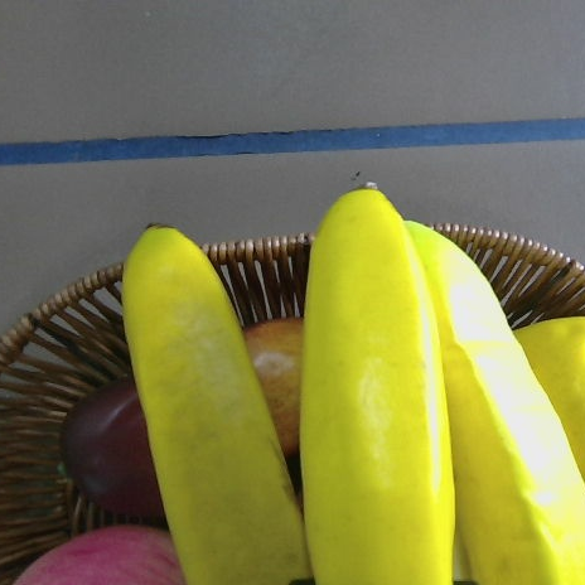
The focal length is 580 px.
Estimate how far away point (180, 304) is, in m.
0.187
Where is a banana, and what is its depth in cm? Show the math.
Position in the image: (235, 520)
Edges: (149, 436), (264, 401)
Apparent span = √((264 - 149)² + (436 - 401)²) = 120 px
Real span ≈ 3.6 cm
Depth = focal length · real span / apparent span = 580 · 3.6 / 120 = 17.4 cm
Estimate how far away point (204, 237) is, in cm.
27.0
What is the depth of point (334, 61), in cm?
27.6
